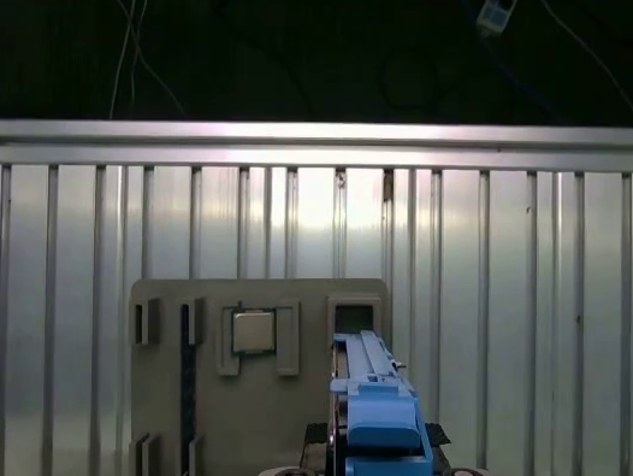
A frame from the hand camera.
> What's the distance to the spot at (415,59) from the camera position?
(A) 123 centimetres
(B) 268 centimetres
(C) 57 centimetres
A
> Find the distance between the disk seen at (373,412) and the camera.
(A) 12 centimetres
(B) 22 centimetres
A
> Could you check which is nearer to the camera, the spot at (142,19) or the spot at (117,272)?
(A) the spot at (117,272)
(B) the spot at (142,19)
A
